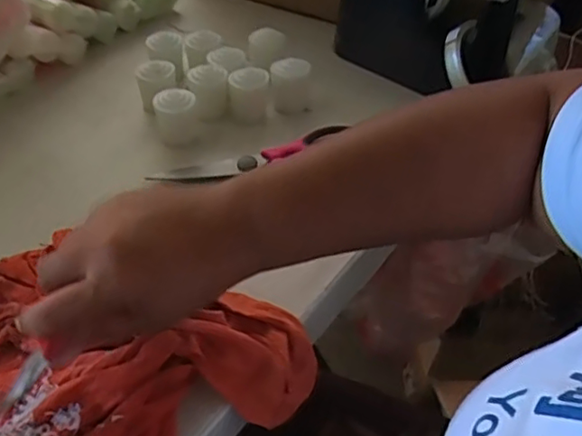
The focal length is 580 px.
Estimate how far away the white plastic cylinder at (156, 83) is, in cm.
58.4
